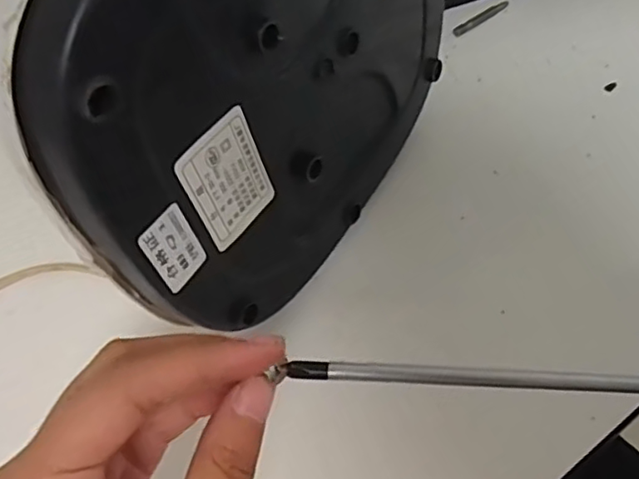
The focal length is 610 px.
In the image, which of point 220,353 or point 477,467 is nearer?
point 220,353

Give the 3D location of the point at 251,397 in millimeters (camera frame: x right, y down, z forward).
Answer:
(-19, 45, 177)

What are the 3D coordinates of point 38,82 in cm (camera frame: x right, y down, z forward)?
(-7.6, -4.3, 17.2)

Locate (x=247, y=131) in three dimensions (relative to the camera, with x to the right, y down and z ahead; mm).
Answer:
(-27, -40, 231)

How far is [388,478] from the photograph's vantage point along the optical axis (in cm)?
27.0

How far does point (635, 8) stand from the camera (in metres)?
0.41

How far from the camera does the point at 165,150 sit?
20.2 centimetres

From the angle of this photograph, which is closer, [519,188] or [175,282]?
[175,282]

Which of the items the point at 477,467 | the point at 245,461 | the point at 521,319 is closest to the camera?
the point at 245,461

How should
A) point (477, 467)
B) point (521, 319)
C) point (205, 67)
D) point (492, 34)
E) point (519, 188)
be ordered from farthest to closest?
point (492, 34)
point (519, 188)
point (521, 319)
point (477, 467)
point (205, 67)

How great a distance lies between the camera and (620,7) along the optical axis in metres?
0.41

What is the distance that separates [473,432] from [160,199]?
0.557ft

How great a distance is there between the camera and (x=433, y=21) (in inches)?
12.77

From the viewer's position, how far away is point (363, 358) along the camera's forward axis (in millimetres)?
305

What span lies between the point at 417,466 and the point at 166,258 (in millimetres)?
146

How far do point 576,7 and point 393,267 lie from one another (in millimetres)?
252

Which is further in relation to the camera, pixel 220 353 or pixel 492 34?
pixel 492 34

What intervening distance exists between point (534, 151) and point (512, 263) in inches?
3.06

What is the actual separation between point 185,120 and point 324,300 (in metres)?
0.14

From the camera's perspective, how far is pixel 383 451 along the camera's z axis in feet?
0.90

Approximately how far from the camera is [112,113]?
0.581 feet

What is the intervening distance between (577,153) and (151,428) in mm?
275

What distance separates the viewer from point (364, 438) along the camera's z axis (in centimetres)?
27.5
